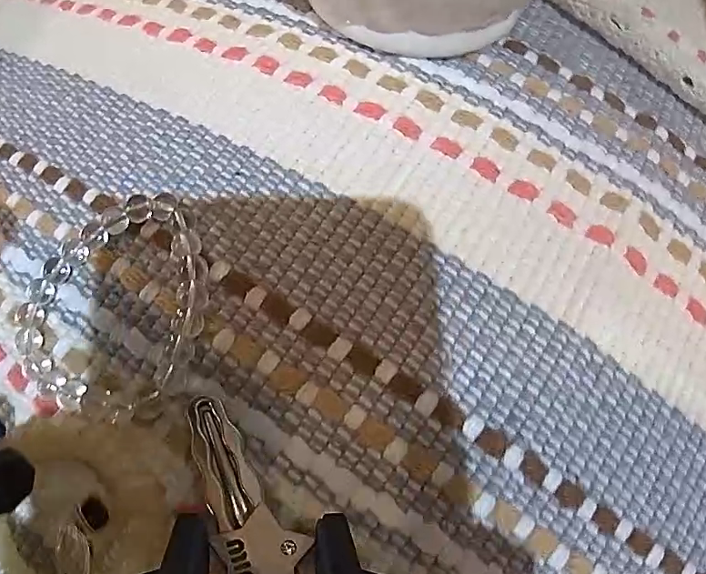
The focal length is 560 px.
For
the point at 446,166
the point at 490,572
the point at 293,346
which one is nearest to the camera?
the point at 490,572

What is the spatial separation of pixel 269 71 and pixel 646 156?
126 millimetres

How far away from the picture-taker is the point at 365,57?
0.590 feet

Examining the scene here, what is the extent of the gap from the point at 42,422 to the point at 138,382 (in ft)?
0.101

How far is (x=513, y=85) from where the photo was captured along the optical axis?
6.90 inches

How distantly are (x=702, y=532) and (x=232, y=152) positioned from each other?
0.176m

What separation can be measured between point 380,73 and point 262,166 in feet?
0.171

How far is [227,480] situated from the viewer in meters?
0.123

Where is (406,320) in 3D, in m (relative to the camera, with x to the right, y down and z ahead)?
(0.014, 0.008, 0.145)

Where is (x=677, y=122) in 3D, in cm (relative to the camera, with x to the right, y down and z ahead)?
(11.9, -6.4, 17.4)

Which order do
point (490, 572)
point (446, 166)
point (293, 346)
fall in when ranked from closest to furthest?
1. point (490, 572)
2. point (293, 346)
3. point (446, 166)

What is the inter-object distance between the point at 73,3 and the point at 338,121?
13.5cm

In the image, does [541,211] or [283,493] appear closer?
[283,493]

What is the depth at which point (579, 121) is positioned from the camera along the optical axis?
17.1 centimetres

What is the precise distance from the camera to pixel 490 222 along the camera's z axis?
15.6 cm

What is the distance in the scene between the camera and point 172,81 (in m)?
0.176

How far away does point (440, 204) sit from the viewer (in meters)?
0.158

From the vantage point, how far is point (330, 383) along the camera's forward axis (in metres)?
0.139

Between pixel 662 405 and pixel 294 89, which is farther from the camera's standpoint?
pixel 294 89

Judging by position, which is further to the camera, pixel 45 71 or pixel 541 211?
pixel 45 71

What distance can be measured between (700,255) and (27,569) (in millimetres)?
219

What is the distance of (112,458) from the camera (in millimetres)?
130

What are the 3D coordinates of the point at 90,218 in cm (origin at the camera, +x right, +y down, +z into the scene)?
(-7.8, -2.3, 15.6)
